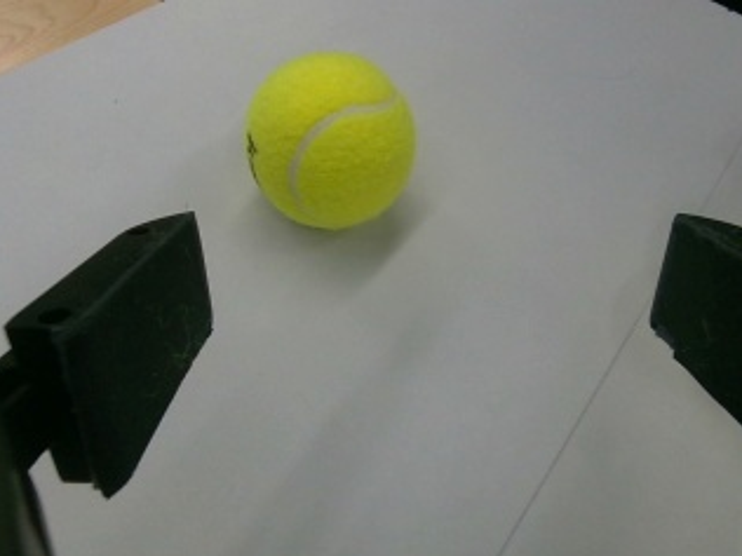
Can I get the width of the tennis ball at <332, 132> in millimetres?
Maybe 60 mm.
